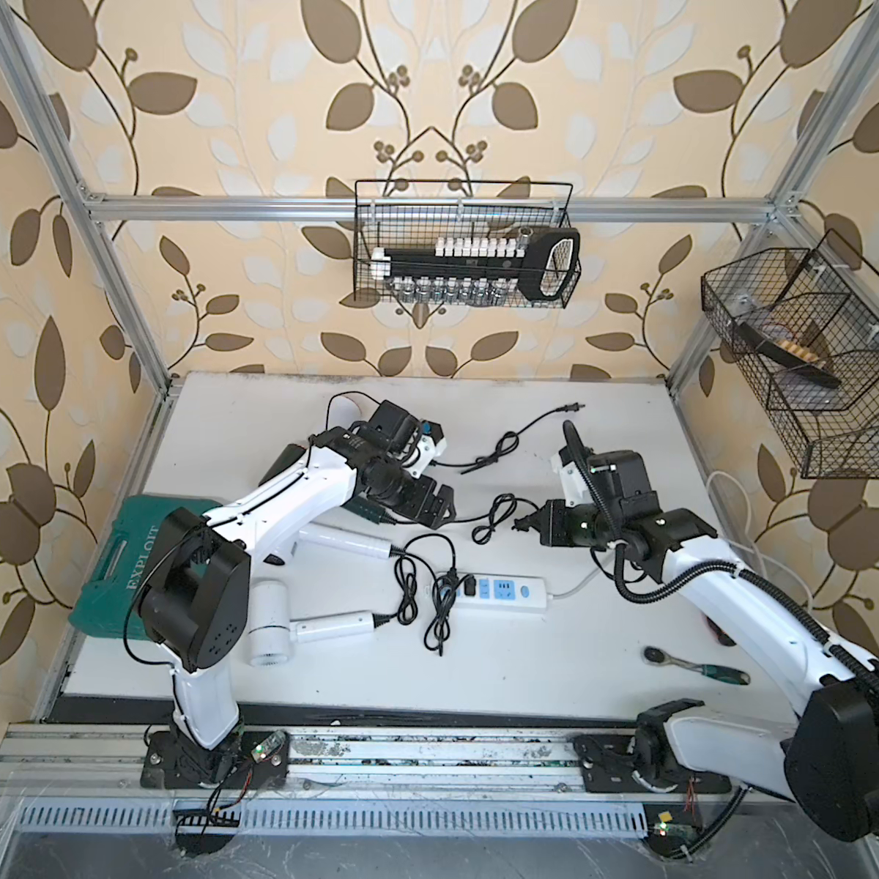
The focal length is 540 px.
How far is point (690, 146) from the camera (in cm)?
86.4
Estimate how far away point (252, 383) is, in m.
1.24
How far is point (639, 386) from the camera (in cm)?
122.0
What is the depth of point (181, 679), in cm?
54.6
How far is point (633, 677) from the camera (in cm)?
84.7
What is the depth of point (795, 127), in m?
0.84
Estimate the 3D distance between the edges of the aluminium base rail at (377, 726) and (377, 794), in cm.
8.3
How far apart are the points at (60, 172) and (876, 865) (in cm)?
151.8
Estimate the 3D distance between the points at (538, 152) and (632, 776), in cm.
93.7
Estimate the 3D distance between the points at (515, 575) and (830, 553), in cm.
48.4
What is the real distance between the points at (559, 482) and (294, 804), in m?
0.57
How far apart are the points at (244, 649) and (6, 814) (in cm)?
35.5
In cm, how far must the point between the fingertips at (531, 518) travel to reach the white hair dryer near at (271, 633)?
44.1
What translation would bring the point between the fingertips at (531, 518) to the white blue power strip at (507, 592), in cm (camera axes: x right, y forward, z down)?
-3.0, 3.2, 12.7
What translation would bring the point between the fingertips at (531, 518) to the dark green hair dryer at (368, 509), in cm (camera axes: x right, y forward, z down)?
-26.2, 12.3, 0.3
